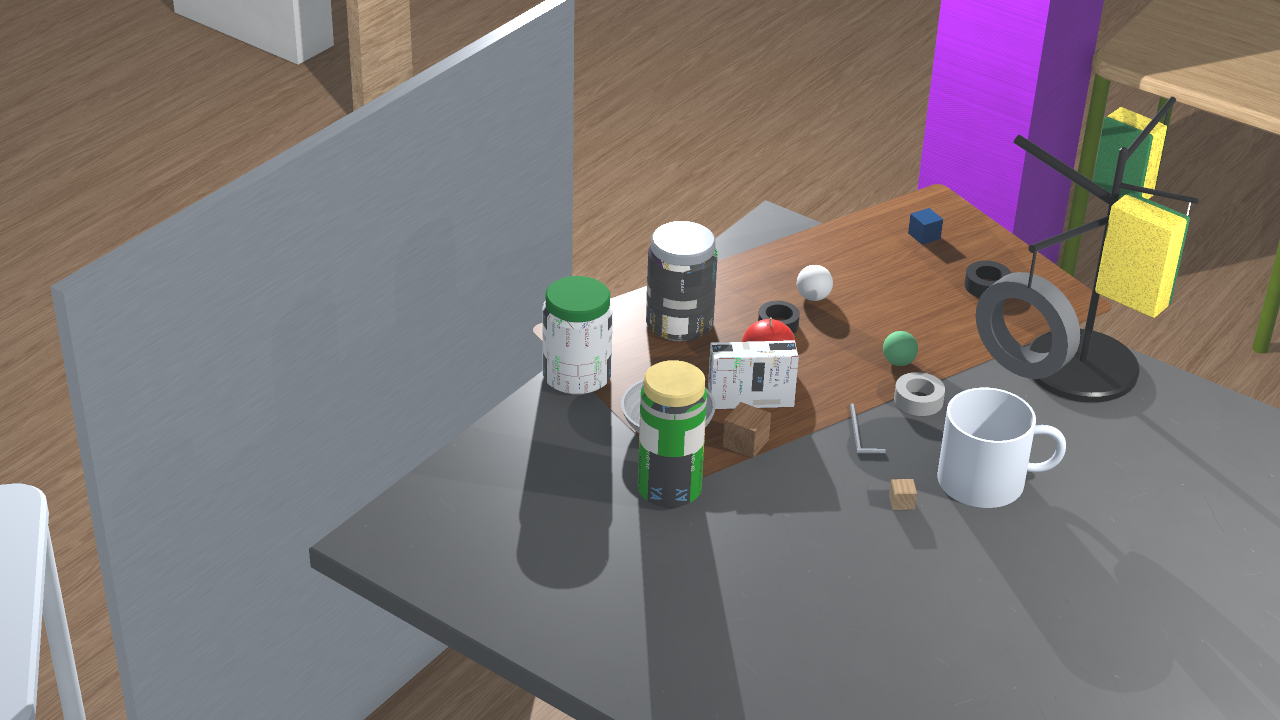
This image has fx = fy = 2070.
Q: How much distance separates the camera from the ball located at x=900, y=348? Use m. Answer in JSON.
A: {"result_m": 2.33}
Q: The jar located at x=672, y=433 is how far from the camera? Use m. Answer in JSON.
A: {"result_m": 2.08}
Q: Estimate depth: the spot at x=641, y=411. Use m. Answer in JSON.
A: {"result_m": 2.10}
Q: Report the point-to-point distance between the spot at x=608, y=337 and the spot at x=922, y=397. Use m. Answer in JSON.
A: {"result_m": 0.35}
Q: farther from camera: the spot at x=613, y=167 or the spot at x=922, y=397? Answer in JSON.
A: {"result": "spot at x=613, y=167"}
Q: Say the depth of the spot at x=904, y=490. Use m. Answer in JSON.
A: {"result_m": 2.15}
Q: How far does the camera sit from the spot at x=35, y=309? Use m. Answer in JSON.
A: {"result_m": 3.70}
